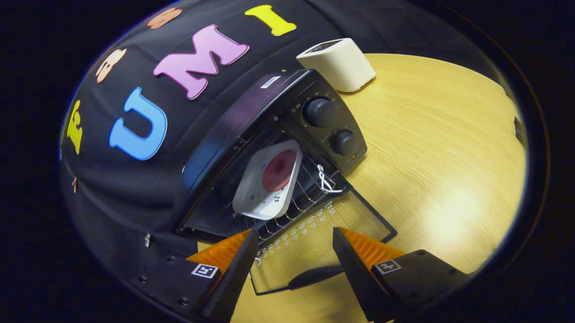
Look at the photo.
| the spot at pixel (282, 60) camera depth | 602 millimetres. |
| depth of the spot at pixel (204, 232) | 227 millimetres. |
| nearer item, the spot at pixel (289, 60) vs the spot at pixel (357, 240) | The spot at pixel (357, 240). |
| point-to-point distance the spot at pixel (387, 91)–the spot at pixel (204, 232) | 521 millimetres. |
